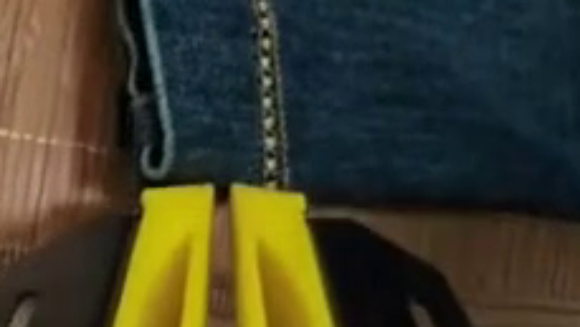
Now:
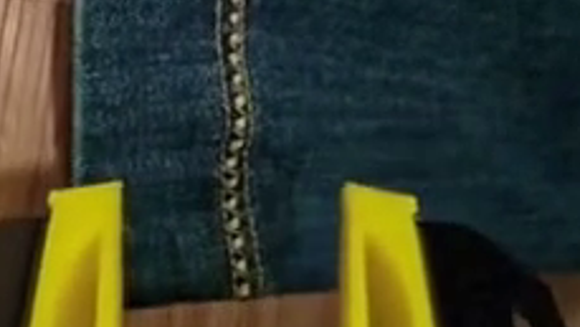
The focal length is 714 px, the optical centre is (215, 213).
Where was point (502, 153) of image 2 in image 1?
[493, 95]
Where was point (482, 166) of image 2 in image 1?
[476, 104]
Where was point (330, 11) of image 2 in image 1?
out of view
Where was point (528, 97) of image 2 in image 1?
[510, 51]
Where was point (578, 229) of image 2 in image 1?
out of view
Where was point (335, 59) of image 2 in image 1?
out of view
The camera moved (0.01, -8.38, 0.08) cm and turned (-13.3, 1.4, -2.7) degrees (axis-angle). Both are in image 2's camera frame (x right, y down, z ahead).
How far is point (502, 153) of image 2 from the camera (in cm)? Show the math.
Same point in image 1: (493, 95)
Lens distortion: too large to triangulate
Estimated depth ≈ 26.4 cm
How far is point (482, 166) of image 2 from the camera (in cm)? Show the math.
Same point in image 1: (476, 104)
Lens distortion: too large to triangulate
Estimated depth ≈ 25.8 cm
